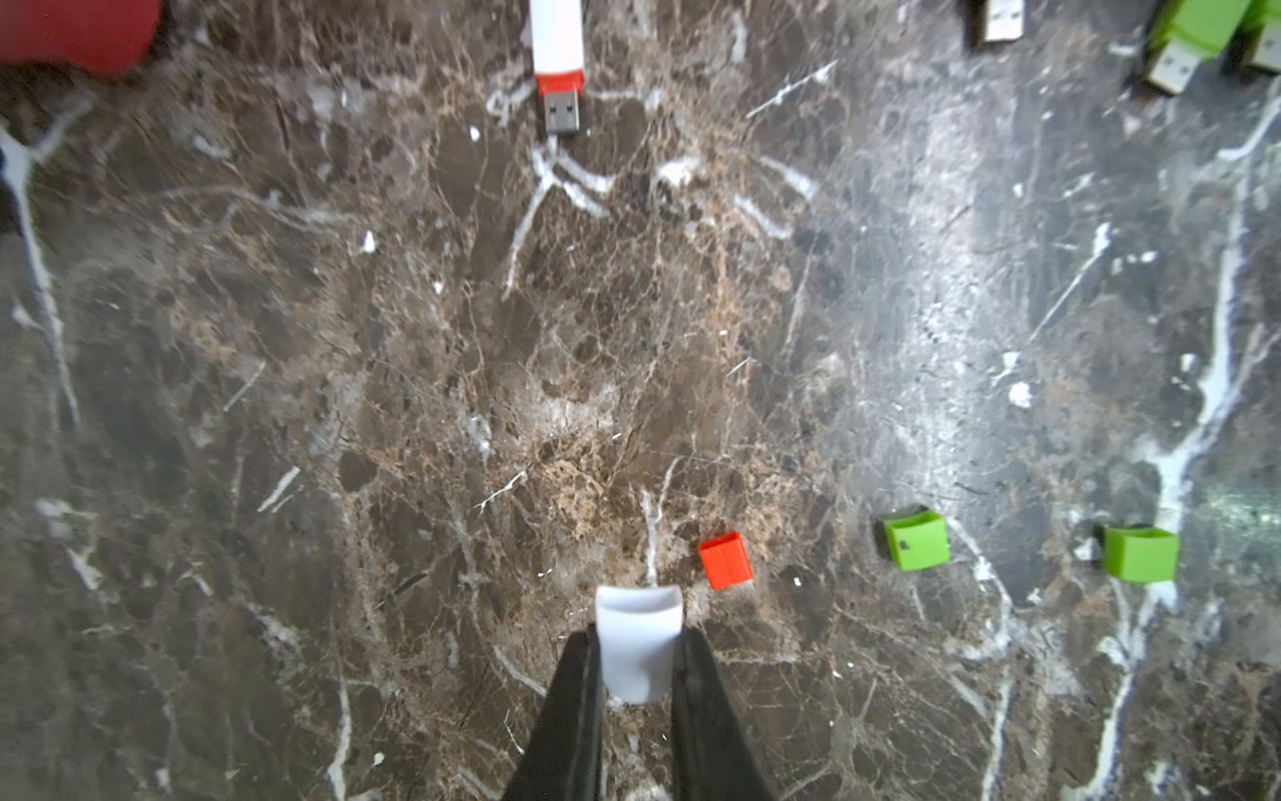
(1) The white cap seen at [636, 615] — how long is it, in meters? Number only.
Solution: 0.023
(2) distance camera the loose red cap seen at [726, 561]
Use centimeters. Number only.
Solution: 17.2
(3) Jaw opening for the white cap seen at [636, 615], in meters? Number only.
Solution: 0.015
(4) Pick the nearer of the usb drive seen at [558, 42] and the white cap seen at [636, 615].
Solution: white cap
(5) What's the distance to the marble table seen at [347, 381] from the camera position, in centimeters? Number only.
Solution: 18.2
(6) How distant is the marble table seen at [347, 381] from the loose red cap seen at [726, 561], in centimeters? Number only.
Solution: 16.5
